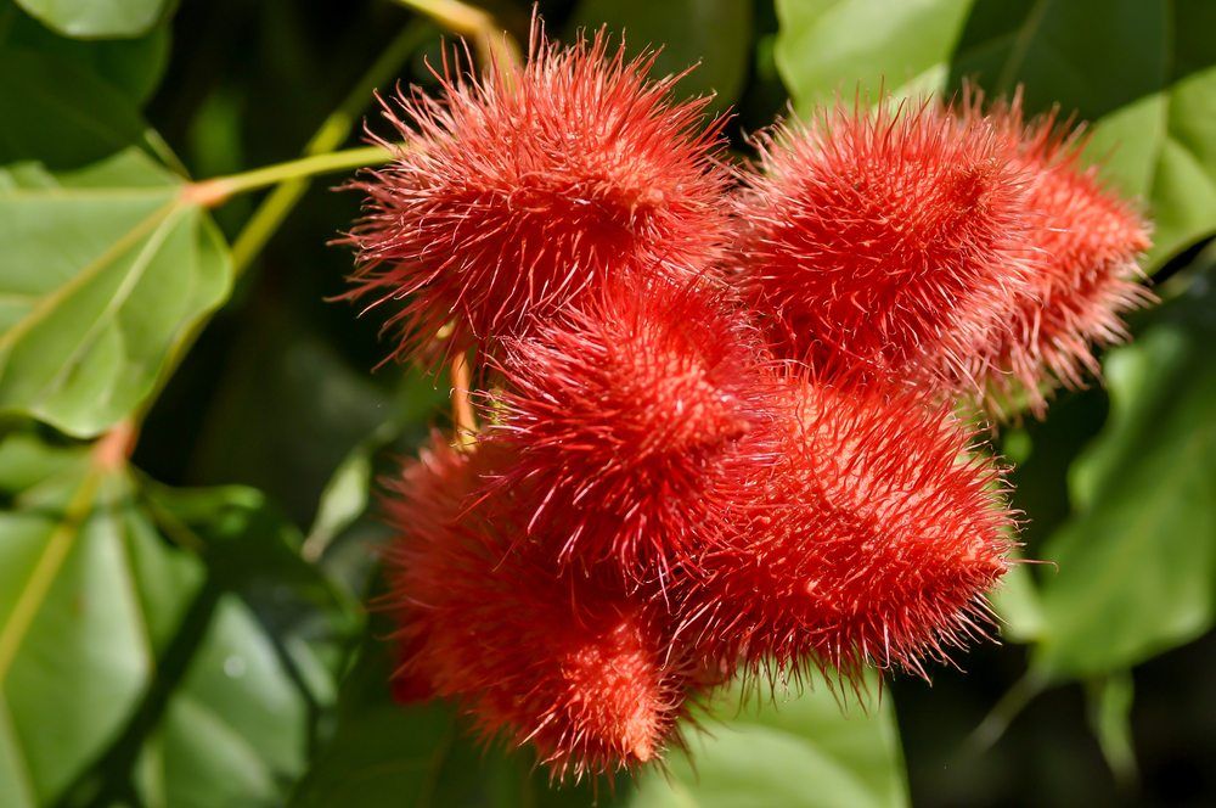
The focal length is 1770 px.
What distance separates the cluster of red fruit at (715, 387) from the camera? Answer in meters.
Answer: 0.20 m
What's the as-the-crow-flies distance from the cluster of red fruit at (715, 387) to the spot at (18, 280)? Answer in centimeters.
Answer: 12 cm
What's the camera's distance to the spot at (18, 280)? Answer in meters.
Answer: 0.27 m
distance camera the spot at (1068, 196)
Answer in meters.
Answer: 0.22 m
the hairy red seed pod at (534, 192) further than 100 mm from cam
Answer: Yes
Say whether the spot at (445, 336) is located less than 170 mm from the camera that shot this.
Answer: No
